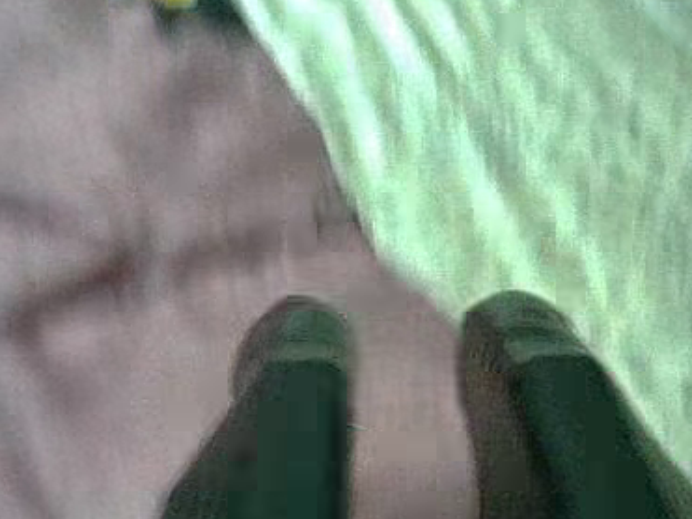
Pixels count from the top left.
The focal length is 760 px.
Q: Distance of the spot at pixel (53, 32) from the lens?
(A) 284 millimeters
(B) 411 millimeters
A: A
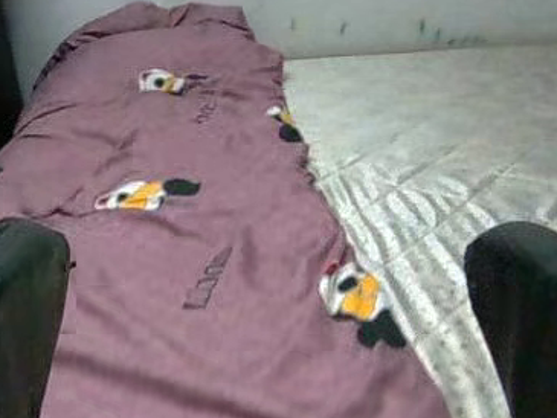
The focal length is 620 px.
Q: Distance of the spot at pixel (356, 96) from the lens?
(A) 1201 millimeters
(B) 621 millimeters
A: A
